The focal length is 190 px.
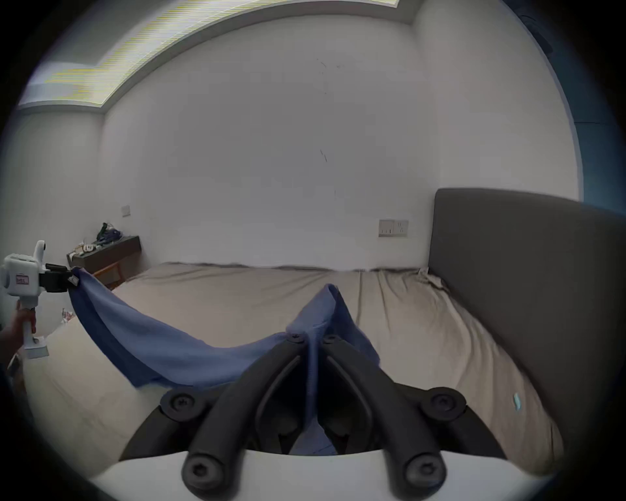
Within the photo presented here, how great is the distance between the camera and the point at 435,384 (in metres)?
0.322

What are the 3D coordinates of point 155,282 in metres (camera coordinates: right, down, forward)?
(-0.977, 0.198, 0.873)

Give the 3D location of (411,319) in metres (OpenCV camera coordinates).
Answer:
(0.368, 0.256, 0.599)

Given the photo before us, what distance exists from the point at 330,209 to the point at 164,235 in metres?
1.255

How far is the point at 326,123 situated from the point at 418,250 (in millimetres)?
901

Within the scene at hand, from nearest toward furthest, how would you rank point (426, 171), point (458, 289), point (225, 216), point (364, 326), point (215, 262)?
point (364, 326) < point (458, 289) < point (426, 171) < point (225, 216) < point (215, 262)

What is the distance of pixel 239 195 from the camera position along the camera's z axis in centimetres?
100.7

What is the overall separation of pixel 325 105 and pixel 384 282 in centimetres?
100.8

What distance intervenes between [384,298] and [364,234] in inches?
15.57

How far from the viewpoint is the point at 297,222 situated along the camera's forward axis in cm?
102.7

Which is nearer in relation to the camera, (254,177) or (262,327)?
(262,327)

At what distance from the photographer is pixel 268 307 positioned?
0.728 metres

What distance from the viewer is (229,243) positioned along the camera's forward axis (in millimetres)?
1105

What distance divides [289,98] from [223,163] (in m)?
0.542

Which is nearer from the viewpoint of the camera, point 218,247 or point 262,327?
point 262,327

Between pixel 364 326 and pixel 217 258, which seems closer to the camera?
pixel 364 326

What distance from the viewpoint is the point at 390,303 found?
71.7cm

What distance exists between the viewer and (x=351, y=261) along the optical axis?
1067 mm

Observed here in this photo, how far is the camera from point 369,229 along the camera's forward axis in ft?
3.282

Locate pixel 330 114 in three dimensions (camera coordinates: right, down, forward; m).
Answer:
(0.093, -0.733, 0.828)

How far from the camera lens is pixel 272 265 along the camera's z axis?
1.122 metres

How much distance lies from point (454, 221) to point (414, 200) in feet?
0.922

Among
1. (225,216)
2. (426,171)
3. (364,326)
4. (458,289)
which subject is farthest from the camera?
(225,216)
